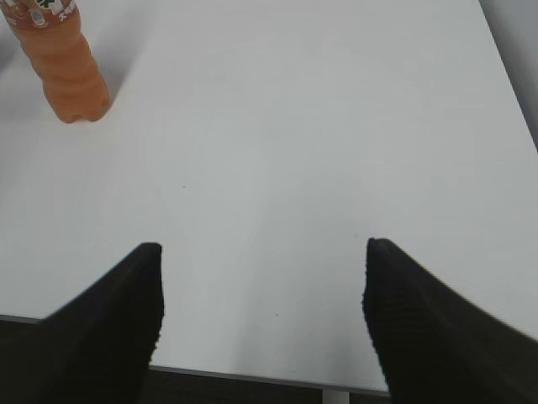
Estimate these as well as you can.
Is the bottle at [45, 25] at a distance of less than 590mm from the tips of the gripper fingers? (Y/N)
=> Y
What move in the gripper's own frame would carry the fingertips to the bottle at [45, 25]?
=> left by 168mm, up by 53mm and forward by 253mm
